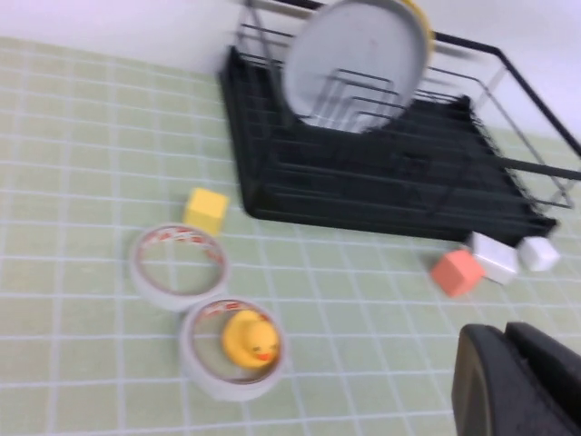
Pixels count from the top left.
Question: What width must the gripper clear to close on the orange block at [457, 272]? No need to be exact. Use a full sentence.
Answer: The true width of the orange block at [457, 272] is 5 cm.

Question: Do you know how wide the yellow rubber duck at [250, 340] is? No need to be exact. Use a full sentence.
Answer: To grasp the yellow rubber duck at [250, 340], the gripper must open about 5 cm.

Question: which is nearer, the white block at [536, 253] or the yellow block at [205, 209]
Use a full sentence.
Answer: Comparing the white block at [536, 253] and the yellow block at [205, 209], the smaller distance from the camera belongs to the yellow block.

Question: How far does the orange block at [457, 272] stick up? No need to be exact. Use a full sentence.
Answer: In this pose, the height of the orange block at [457, 272] is 4 cm.

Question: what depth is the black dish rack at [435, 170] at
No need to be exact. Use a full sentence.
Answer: The scene depth at the black dish rack at [435, 170] is 79 cm.

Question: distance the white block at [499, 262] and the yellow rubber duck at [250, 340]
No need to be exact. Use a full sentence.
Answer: The straight-line distance between the white block at [499, 262] and the yellow rubber duck at [250, 340] is 35 cm.

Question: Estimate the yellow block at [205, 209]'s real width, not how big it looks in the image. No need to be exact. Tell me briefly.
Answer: The yellow block at [205, 209] has a width of 4 cm.

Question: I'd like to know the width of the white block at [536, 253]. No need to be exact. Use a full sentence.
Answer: To grasp the white block at [536, 253], the gripper must open about 5 cm.

